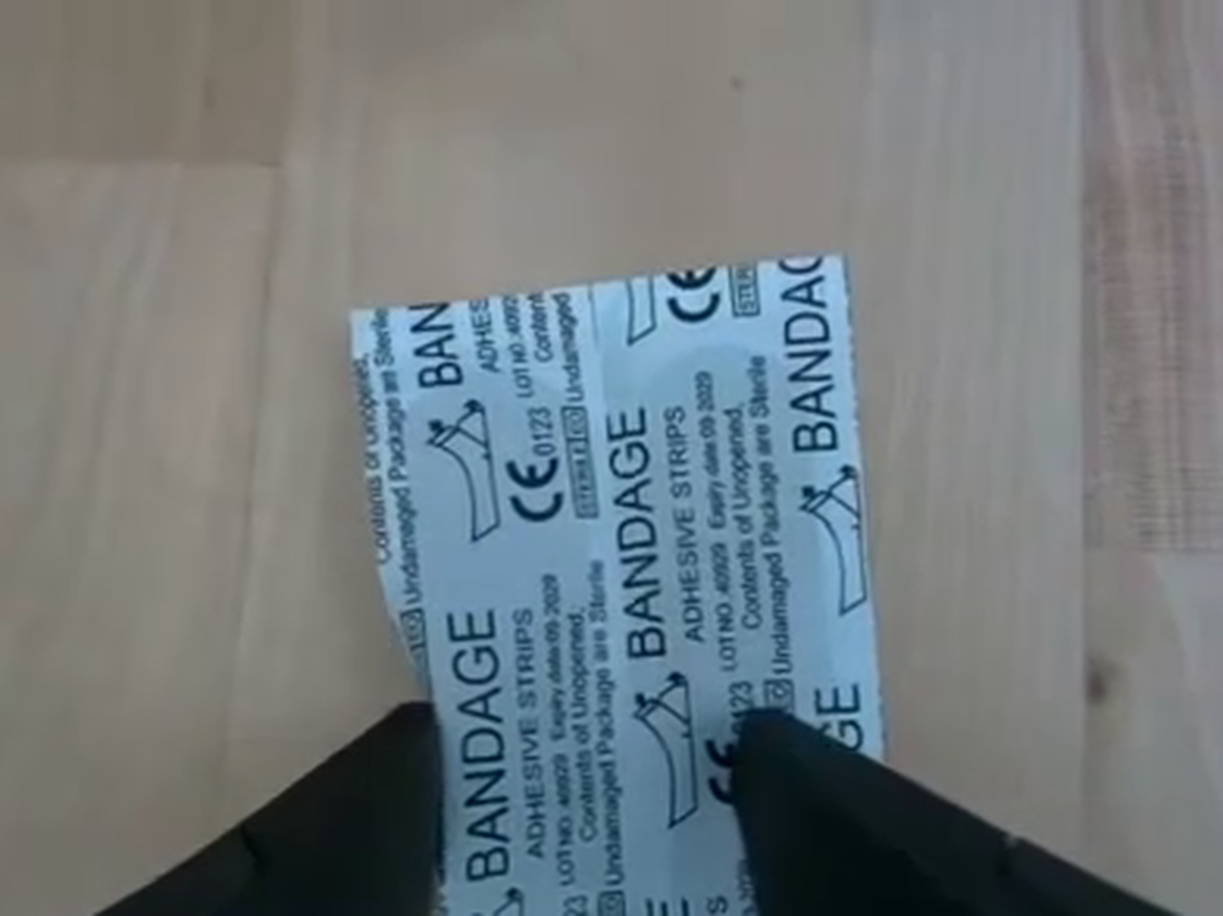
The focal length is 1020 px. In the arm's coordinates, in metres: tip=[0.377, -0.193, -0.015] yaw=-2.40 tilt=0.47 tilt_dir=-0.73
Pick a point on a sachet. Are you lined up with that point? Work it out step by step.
Sachet: pixel (674, 470)
Spot straight below the gripper: (587, 749)
Error right in the picture ≈ 0.008 m
Error up in the picture ≈ 0.027 m
Picture right, in the arm's axes = (cos(yaw), sin(yaw)) = (cos(-2.40), sin(-2.40)) = (-0.737, -0.675)
Picture up, in the arm's axes = (-sin(yaw), cos(yaw)) = (0.675, -0.737)
Move = error right × picture right + error up × picture up = 0.008 × (-0.737, -0.675) + 0.027 × (0.675, -0.737) = (0.012, -0.025) m
Goal = tip + move = (0.377, -0.193) + (0.012, -0.025) = (0.389, -0.218) m
Length of the move = √(0.012² + (-0.025)²) = 0.028 m
Lined up (within 0.02 m)? 0.028 ≥ 0.02, so no
